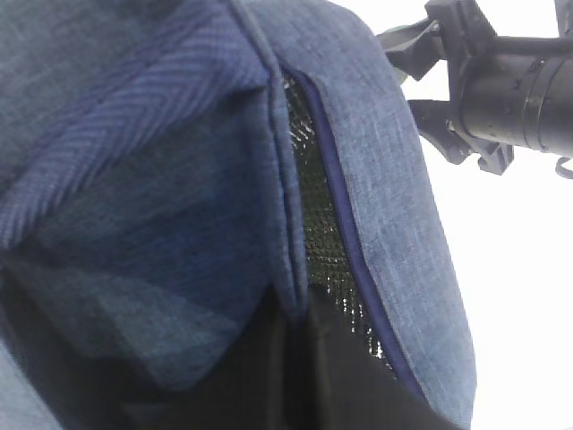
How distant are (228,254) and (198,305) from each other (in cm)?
1.5

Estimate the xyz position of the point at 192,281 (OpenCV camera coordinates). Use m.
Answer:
(-0.023, 0.019, 0.105)

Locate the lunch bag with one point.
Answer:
(180, 179)

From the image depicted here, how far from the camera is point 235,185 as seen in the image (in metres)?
0.100

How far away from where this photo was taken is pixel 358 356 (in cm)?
8.3

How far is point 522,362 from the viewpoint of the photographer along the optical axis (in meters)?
0.456

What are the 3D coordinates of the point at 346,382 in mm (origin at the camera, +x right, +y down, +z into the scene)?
(10, 30, 73)

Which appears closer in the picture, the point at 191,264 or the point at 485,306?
the point at 191,264

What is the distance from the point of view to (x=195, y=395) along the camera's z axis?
0.070m

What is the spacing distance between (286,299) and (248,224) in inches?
0.78

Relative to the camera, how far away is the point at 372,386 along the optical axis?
0.237ft

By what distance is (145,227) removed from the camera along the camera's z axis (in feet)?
0.321

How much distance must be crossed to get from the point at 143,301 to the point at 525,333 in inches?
17.88

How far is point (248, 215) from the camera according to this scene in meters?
0.102

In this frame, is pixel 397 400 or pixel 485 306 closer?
pixel 397 400

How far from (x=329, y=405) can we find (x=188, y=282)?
0.164 feet

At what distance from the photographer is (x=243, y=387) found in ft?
0.236

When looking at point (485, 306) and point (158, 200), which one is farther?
point (485, 306)
